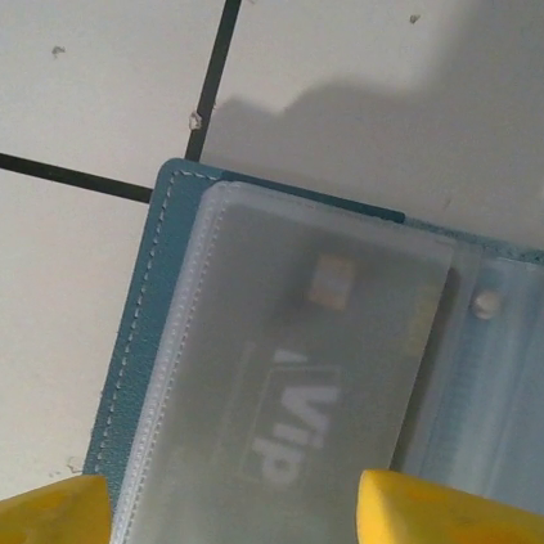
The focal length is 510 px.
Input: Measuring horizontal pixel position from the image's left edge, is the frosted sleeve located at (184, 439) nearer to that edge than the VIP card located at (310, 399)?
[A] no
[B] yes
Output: [B] yes
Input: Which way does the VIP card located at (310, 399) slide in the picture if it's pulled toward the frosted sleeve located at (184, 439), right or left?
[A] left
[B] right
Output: [A] left
